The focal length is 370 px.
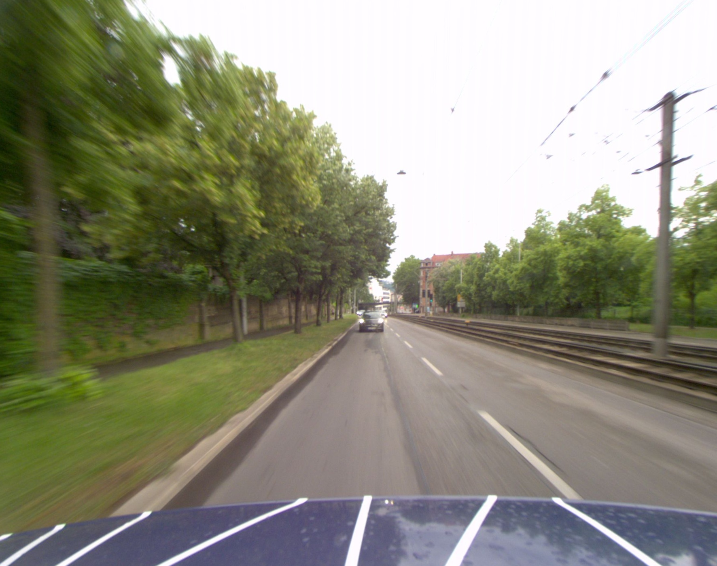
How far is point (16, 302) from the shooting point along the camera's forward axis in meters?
7.59

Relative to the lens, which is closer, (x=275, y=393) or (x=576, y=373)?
(x=275, y=393)

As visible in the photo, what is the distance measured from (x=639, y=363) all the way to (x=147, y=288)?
14930 mm

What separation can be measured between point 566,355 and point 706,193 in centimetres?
1843

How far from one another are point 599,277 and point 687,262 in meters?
10.7

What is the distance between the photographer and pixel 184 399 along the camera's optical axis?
5.90 metres

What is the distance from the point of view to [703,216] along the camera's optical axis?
22.1 meters

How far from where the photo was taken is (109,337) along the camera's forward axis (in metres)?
10.6

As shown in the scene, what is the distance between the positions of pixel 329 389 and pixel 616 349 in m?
11.8

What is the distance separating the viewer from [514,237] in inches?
2078

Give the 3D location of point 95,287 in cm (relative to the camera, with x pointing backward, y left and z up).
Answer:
(-1001, 696, -17)

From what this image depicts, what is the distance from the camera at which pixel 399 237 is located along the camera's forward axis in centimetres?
2090

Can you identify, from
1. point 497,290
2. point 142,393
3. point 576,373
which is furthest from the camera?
point 497,290

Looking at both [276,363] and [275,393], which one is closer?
[275,393]

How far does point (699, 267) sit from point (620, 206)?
12826 mm

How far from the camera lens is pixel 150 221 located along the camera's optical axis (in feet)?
32.1

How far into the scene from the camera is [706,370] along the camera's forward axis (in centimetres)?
853

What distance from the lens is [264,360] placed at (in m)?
10.2

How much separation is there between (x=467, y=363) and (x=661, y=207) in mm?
6848

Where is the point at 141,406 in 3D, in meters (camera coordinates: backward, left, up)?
(-5.40, 3.20, -1.83)

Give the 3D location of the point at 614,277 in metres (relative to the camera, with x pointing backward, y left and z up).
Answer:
(-31.99, -22.66, 0.37)

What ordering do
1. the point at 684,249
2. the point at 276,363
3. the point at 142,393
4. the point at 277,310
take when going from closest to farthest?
the point at 142,393 → the point at 276,363 → the point at 684,249 → the point at 277,310

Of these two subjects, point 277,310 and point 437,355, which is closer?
point 437,355
